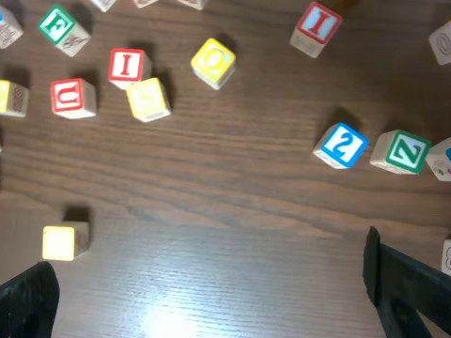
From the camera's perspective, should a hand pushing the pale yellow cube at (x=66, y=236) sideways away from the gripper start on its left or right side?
Right.
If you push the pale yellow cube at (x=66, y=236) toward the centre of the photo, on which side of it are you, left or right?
Left.
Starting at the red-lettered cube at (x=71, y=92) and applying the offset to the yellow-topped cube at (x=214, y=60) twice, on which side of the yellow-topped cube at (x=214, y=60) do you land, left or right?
Right.
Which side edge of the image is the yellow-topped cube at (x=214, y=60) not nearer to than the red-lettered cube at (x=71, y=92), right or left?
Left.
